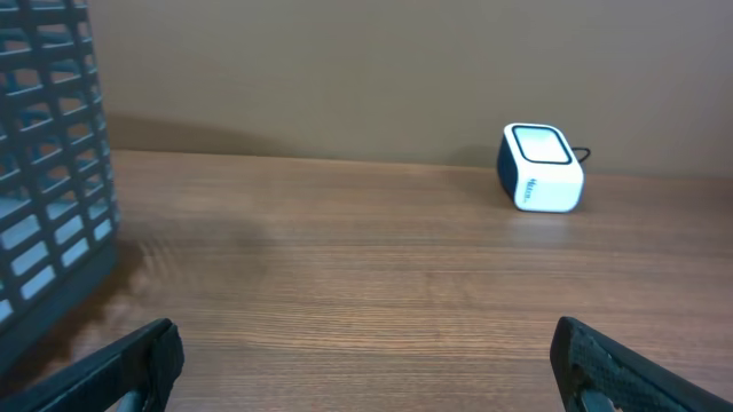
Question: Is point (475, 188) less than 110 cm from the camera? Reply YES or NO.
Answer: YES

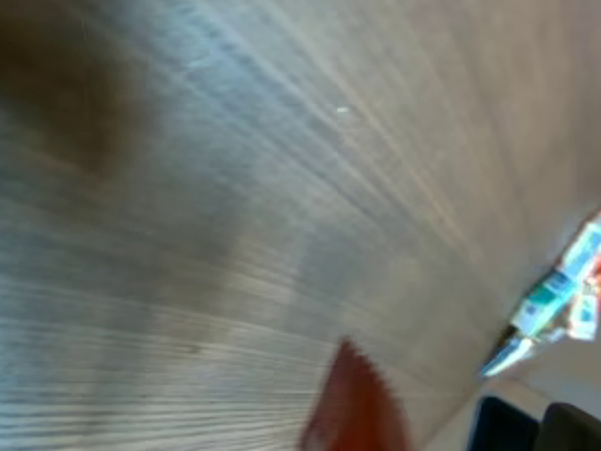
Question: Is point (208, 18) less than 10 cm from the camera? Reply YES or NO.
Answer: NO

